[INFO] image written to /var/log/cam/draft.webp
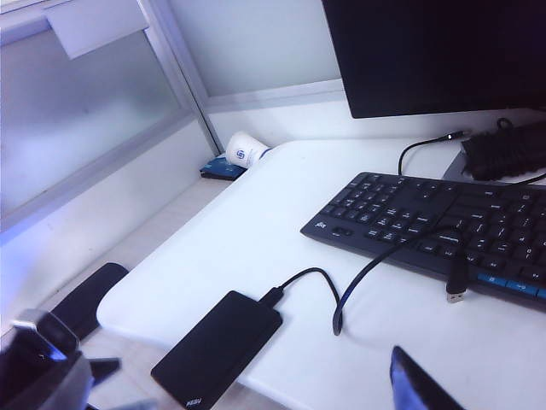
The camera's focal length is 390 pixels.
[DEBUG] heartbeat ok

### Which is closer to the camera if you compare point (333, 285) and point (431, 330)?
Point (431, 330).

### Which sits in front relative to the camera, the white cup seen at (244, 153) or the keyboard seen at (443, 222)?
I'd say the keyboard.

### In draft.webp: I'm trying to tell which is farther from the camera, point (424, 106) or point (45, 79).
Looks like point (45, 79).

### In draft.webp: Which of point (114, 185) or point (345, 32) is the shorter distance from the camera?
Looks like point (345, 32).

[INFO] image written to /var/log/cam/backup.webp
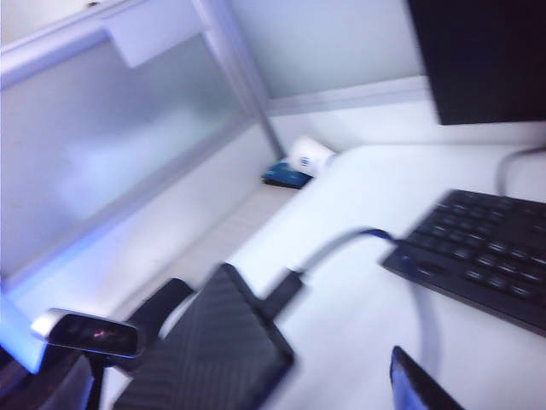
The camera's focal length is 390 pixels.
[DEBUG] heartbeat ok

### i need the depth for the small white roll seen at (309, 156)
742mm, roughly.

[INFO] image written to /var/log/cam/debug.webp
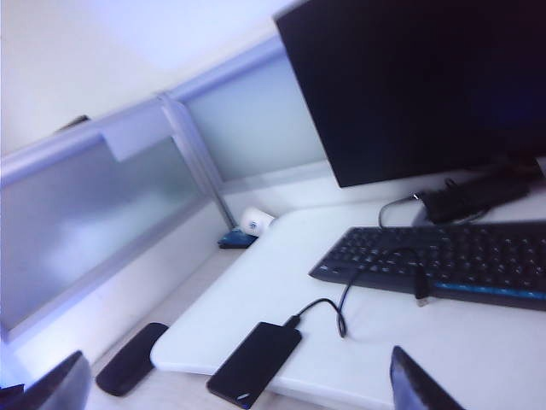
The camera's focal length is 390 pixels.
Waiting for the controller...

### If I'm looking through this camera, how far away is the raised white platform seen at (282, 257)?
The depth is 756mm.

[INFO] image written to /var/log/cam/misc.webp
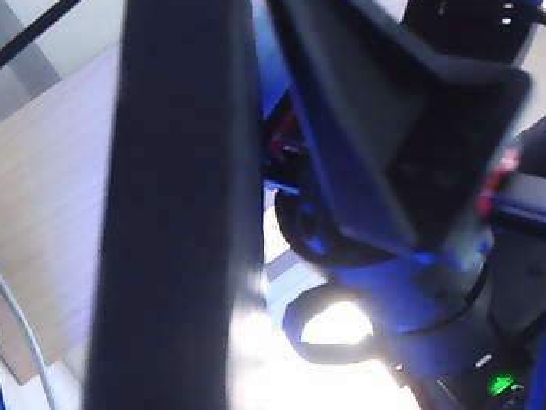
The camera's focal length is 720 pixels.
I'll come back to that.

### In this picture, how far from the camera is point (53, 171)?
I'd estimate 619mm.

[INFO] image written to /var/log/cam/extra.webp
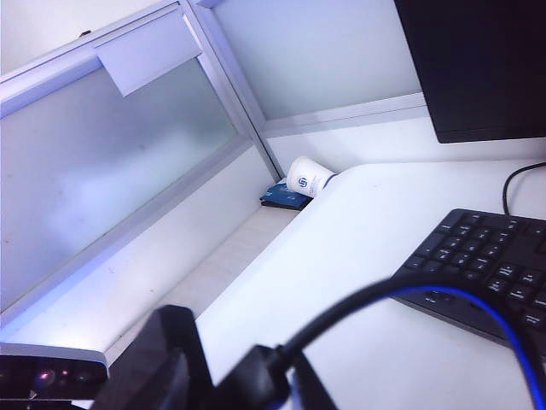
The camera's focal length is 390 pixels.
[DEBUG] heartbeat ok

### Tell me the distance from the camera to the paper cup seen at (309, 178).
Depth: 723mm.

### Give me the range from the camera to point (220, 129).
The depth is 816mm.

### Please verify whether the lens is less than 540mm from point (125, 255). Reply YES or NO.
NO

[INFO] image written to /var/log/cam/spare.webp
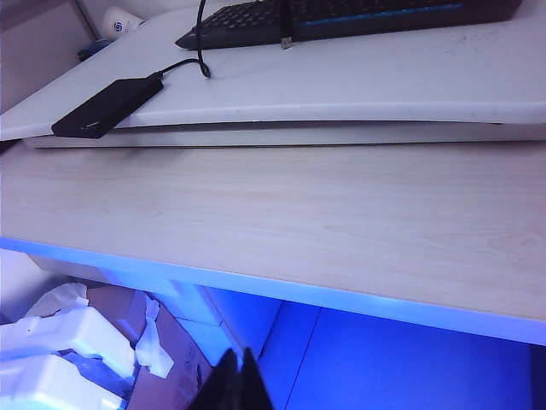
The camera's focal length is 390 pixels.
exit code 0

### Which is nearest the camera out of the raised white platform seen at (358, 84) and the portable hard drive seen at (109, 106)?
The raised white platform is nearer the lens.

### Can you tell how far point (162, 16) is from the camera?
Its depth is about 835mm.

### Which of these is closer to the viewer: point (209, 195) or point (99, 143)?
Point (209, 195) is closer.

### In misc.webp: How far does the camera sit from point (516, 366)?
Approximately 287mm.

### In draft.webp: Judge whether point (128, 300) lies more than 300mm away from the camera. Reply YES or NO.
YES

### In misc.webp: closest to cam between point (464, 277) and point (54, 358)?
Point (464, 277), it seems.

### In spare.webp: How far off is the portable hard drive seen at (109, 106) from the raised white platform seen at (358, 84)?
Straight line: 285mm.

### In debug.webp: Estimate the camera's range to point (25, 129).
About 1685mm.

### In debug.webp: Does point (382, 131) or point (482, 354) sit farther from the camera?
Point (382, 131) is farther.

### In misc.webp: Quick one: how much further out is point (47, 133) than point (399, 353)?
About 346mm.

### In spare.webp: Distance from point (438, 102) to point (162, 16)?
~729mm

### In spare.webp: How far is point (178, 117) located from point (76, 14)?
Roughly 723mm.

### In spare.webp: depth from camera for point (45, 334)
About 632mm.

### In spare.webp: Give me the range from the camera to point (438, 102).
Roughly 295mm.

